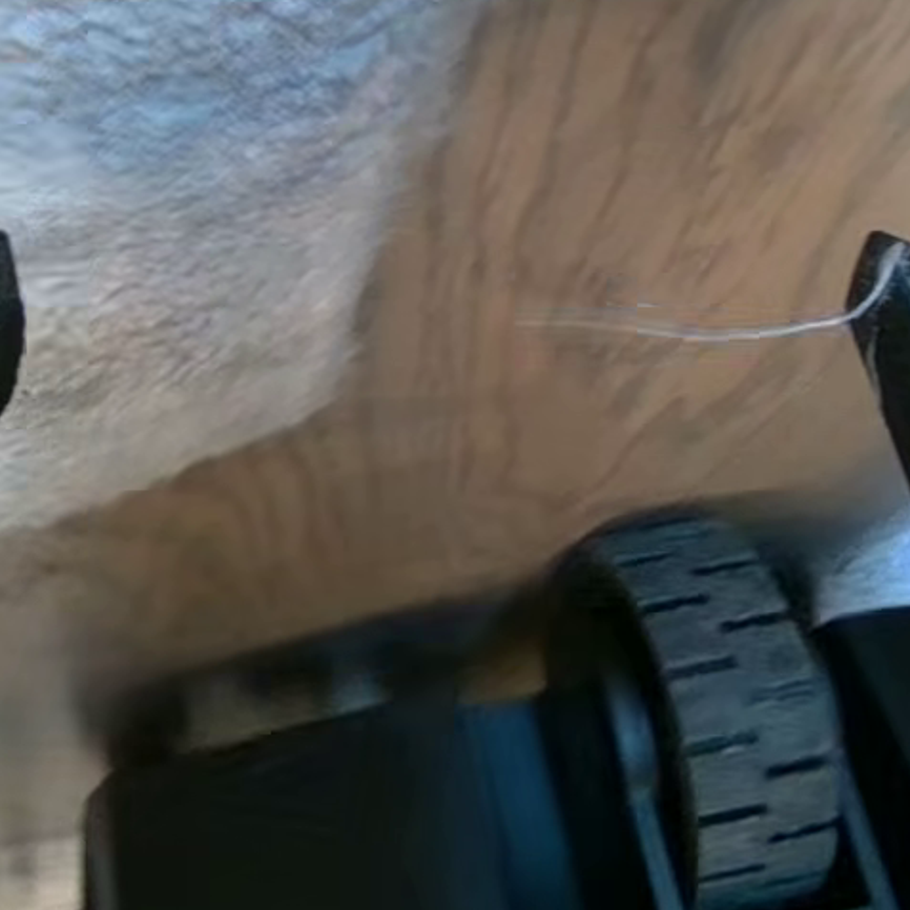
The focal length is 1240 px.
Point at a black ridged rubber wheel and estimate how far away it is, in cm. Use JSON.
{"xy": [743, 706], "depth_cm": 39.5}
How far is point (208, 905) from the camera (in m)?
0.486
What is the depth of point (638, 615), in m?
0.418
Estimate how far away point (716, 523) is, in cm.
45.0
